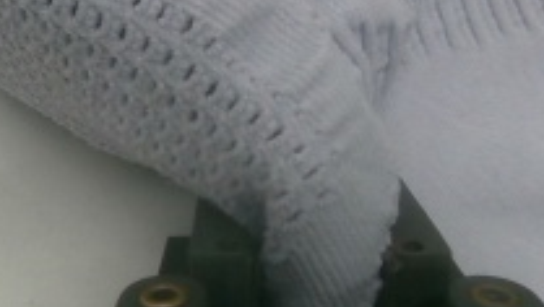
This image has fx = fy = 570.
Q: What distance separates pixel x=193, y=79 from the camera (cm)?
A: 8.0 cm
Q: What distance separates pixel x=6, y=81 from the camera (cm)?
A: 9.1 cm
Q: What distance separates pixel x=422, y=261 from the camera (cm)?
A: 7.8 cm
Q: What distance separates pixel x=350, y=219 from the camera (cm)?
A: 8.2 cm
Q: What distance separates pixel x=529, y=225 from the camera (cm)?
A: 15.6 cm
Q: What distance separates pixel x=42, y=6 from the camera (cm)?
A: 8.0 cm
